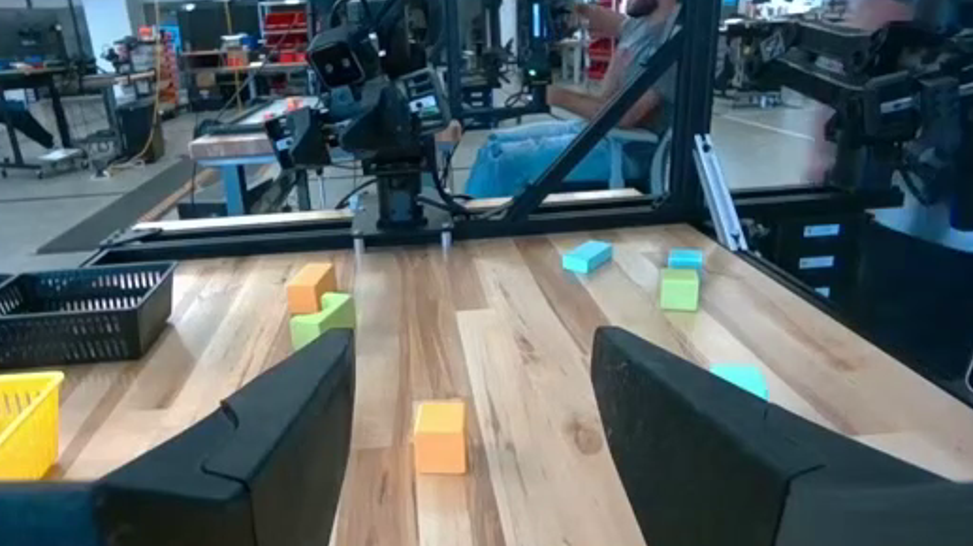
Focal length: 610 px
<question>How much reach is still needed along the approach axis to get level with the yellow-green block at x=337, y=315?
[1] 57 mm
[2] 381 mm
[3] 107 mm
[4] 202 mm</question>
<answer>2</answer>
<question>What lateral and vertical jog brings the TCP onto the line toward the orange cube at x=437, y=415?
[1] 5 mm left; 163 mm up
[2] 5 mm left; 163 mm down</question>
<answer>2</answer>
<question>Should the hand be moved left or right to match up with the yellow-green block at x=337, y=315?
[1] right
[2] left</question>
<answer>2</answer>
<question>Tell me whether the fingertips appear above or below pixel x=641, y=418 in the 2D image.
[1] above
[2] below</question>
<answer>1</answer>
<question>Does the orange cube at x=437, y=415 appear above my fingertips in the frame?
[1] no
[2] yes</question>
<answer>1</answer>
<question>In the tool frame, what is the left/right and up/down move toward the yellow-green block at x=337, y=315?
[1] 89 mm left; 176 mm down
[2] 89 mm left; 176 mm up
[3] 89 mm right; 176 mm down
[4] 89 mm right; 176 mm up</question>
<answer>1</answer>
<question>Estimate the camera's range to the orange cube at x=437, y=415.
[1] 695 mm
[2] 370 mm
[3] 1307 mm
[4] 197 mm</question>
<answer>2</answer>
